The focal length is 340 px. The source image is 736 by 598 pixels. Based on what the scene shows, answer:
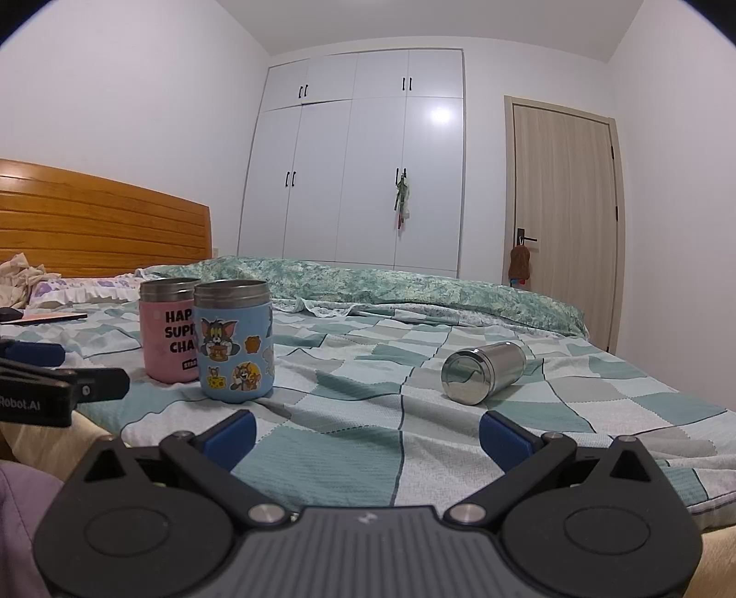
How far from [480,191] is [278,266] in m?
1.508

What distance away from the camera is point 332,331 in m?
0.769

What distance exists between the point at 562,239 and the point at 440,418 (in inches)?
88.63

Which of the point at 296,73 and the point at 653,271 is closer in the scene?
the point at 653,271

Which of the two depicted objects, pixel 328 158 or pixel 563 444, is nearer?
pixel 563 444

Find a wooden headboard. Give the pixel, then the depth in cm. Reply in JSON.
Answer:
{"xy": [92, 221], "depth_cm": 116.7}

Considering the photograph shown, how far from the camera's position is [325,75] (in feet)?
7.426

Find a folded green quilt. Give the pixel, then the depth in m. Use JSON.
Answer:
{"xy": [391, 285], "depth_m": 1.158}

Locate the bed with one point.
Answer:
(368, 414)

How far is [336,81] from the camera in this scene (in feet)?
7.371

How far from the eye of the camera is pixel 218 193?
224.1 centimetres

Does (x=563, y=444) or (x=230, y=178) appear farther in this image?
(x=230, y=178)

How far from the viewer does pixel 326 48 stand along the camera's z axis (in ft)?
7.310

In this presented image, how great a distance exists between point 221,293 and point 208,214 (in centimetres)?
223.4

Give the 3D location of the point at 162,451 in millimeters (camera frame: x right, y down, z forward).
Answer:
(-56, 32, 75)

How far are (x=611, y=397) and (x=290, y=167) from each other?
8.704ft

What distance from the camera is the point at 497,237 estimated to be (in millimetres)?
2128

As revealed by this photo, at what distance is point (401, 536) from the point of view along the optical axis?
5.0 cm

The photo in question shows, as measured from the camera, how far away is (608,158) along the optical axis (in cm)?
183.8

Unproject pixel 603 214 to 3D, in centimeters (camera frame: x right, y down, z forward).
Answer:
(164.3, -82.4, 191.6)

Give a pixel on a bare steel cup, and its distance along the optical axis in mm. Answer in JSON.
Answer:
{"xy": [482, 370], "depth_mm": 350}
